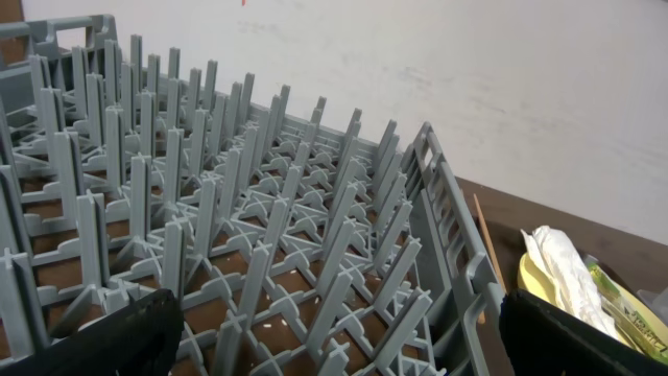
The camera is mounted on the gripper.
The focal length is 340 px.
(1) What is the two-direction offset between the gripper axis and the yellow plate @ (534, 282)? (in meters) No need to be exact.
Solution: You'd move 0.24 m to the right and 0.21 m down.
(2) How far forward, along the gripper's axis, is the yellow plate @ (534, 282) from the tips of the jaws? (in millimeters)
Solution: Approx. 243 mm.
